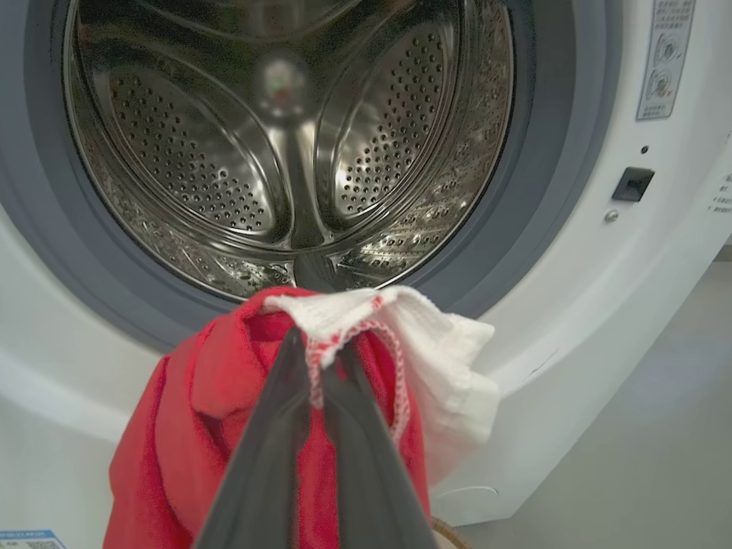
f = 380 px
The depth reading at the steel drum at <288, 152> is 47.1 cm.
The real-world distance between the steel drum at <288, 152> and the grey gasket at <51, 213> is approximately 33.7 cm.
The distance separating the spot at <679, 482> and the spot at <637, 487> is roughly 7.9 cm.
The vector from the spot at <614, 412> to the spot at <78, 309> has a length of 81.1 cm.
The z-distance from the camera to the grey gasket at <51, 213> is 16.3 cm.
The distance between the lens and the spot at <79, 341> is 21.1 cm.
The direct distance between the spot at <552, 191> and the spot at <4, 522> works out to 49.5 cm.
